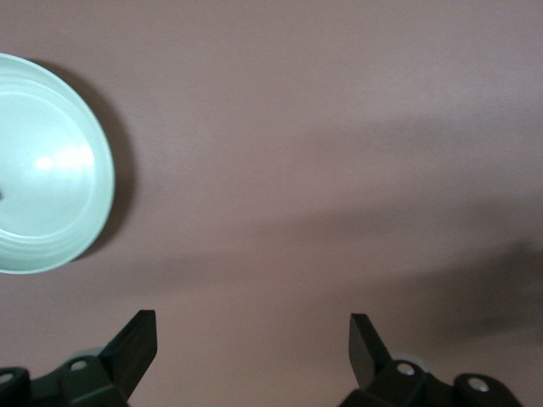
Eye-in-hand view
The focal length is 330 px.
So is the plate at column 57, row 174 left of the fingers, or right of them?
left
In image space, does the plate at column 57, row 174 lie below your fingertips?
no
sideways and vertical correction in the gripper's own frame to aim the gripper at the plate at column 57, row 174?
left by 0.199 m, up by 0.080 m
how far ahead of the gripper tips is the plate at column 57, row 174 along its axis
0.157 m
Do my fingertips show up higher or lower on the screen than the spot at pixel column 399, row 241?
lower
